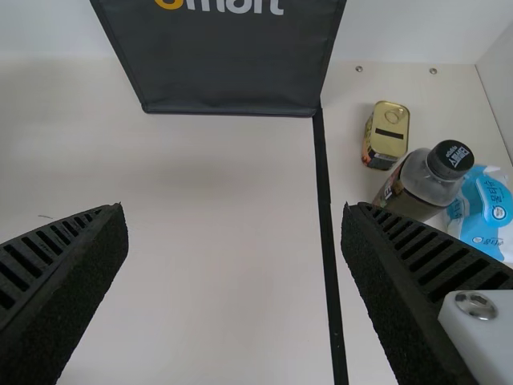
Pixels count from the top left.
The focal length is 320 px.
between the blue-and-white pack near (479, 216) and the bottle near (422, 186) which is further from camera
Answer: The blue-and-white pack
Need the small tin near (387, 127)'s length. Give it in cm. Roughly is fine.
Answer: About 11 cm
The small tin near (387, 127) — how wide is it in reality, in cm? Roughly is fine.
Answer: About 6 cm
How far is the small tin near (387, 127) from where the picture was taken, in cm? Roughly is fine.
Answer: About 47 cm
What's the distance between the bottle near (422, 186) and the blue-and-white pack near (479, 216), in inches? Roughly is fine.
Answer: About 5 in
